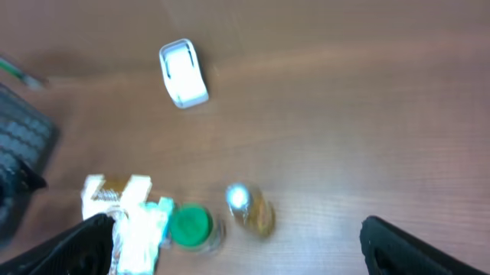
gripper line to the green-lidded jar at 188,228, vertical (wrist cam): 221 mm down.
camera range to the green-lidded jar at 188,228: 388 mm.
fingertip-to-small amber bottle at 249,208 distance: 230 mm.
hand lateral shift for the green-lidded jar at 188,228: 86 mm left.
